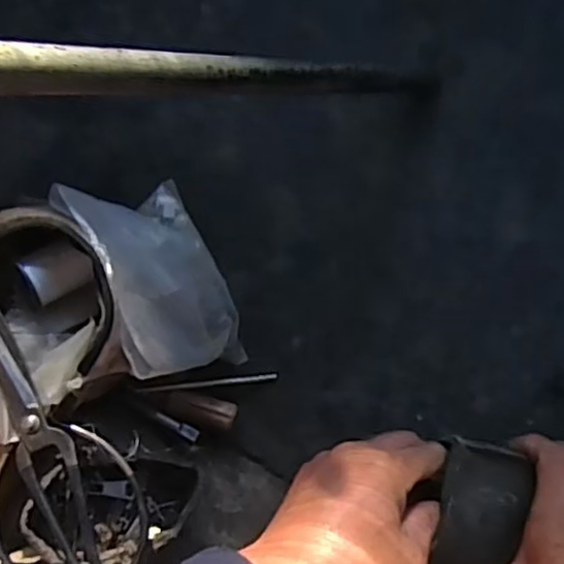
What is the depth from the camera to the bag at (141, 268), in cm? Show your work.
Opposite edges: (58, 183), (151, 378)
True span parallel to the image plane ≈ 14.3 cm
Span in pixels = √((151 − 58)² + (378 − 183)²) = 216 px
Focal length ≈ 710 px
Distance = focal length × true span ÷ span in pixels = 710 × 14.3 ÷ 216 = 47.0 cm
